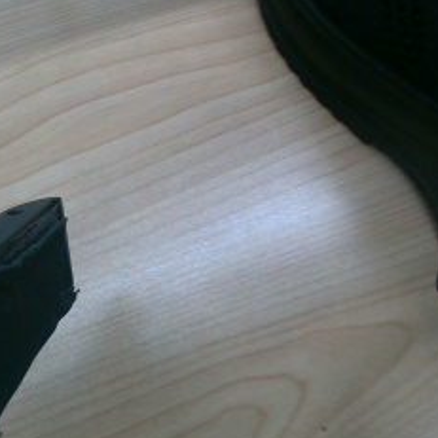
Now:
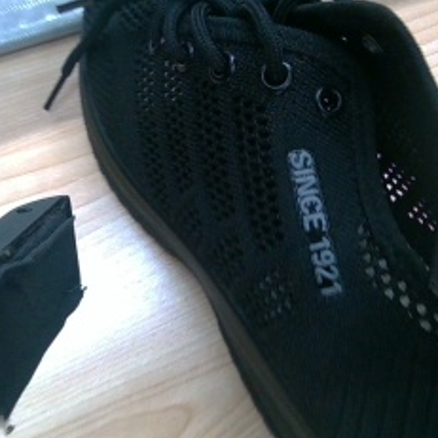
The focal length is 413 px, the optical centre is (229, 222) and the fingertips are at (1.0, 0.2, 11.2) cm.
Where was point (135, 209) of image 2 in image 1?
[332, 84]
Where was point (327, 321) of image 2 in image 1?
out of view
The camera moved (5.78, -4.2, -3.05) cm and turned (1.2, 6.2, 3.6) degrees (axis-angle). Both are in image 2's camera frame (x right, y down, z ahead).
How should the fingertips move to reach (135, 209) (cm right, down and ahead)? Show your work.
In image 1: (332, 84)
Lens distortion: small
Corrected for the turn = (332, 84) rotated by (-1.2, -6.2, -3.6) degrees = (277, 91)
Shift in x = 277 - 135 = 142 px
Pixels from centre = 277 - 229 = 48 px
Depth = (focal length · move right - pixels from centre · move ahead) / shift = (413 · 5.78 - 48 · (-3.05)) / 142 = (2387.14 - (-146.4)) / 142 = 2533.54 / 142 = 17.8 cm
Right of the camera = (x - centre x) · depth / focal length = (135 - 229) · 17.8 / 413 = -4.1 cm
Down from the camera = (y - centre y) · depth / focal length = (209 - 222) · 17.8 / 413 = -0.6 cm
From the fingertips = (right, down, depth) - fingertips = (-4.1, -0.6, 17.8) - (1.0, 0.2, 11.2) = (-5.1, -0.8, 6.6) cm
Would closing now pinch that exact spot? no
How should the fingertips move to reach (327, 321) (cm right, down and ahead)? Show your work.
In image 1: out of view, so can't triangulate
Estimated depth ≈ 13.3 cm
Right of the camera = (x - centre x) · depth / focal length = (327 - 229) · 13.3 / 413 = 3.2 cm
Down from the camera = (y - centre y) · depth / focal length = (321 - 222) · 13.3 / 413 = 3.2 cm
From the fingertips = (right, down, depth) - fingertips = (3.2, 3.2, 13.3) - (1.0, 0.2, 11.2) = (2.2, 3.0, 2.1) cm
Would closing now pinch that exact spot? no
